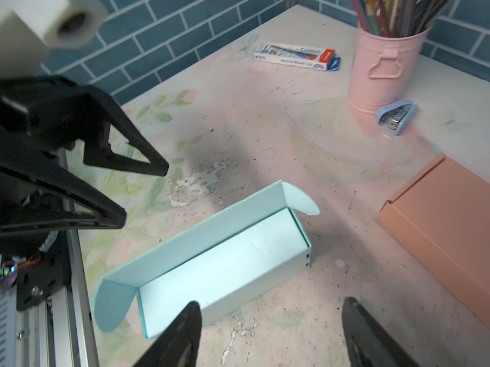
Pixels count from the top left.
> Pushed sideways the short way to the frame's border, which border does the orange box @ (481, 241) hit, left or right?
Right
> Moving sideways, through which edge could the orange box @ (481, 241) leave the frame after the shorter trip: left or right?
Right
